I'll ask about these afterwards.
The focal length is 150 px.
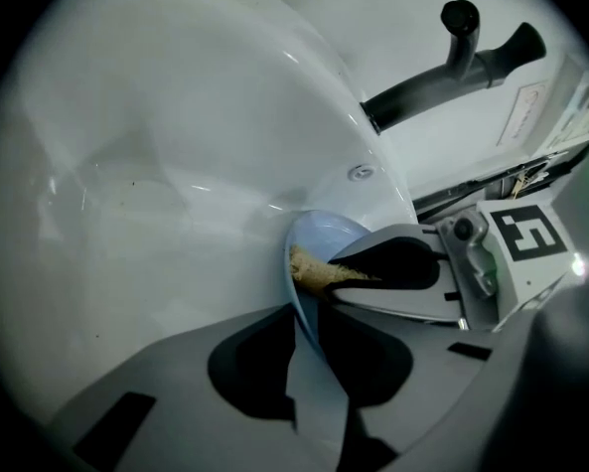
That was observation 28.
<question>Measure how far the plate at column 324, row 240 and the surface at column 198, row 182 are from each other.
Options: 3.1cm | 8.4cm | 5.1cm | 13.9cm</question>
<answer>13.9cm</answer>
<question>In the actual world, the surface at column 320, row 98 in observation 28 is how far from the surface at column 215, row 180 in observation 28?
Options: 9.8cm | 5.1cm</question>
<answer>9.8cm</answer>
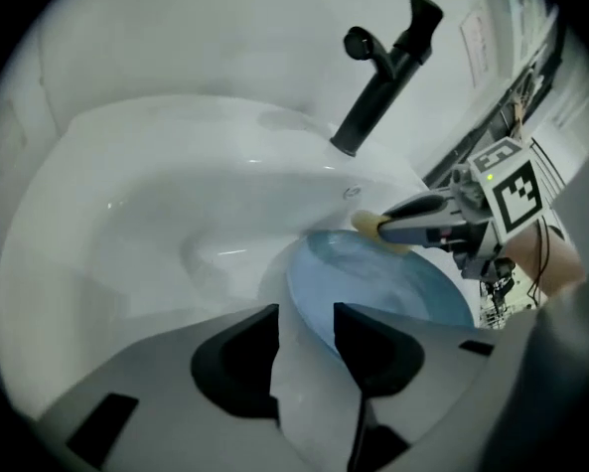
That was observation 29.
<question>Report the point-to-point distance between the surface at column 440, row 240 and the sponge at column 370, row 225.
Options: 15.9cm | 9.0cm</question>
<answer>9.0cm</answer>
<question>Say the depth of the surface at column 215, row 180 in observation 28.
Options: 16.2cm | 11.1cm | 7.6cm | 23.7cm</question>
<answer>11.1cm</answer>
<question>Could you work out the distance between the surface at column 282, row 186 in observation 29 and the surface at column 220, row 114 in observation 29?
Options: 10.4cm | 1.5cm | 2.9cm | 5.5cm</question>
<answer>10.4cm</answer>
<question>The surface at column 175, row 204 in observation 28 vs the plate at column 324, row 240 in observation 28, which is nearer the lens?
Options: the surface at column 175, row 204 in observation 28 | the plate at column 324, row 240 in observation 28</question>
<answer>the surface at column 175, row 204 in observation 28</answer>
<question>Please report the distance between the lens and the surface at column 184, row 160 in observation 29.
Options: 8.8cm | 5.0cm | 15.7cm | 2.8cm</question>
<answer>8.8cm</answer>
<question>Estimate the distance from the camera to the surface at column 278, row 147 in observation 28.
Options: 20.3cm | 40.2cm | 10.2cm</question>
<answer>10.2cm</answer>
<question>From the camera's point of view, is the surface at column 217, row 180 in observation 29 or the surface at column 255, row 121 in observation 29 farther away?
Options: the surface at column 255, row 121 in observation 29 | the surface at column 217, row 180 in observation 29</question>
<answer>the surface at column 255, row 121 in observation 29</answer>
